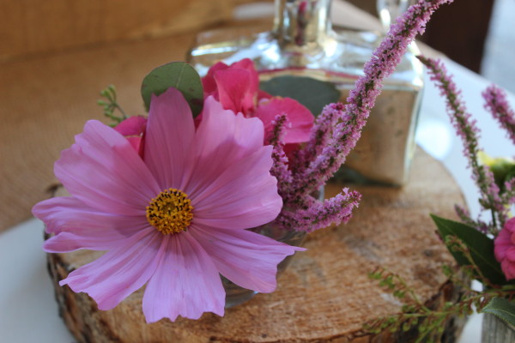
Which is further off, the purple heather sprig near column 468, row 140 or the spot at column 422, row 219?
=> spot at column 422, row 219
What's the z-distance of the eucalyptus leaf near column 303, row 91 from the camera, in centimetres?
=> 35.6
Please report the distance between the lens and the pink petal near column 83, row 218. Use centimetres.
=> 28.9
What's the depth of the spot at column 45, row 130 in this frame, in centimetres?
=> 46.8
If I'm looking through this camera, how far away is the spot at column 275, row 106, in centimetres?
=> 30.8
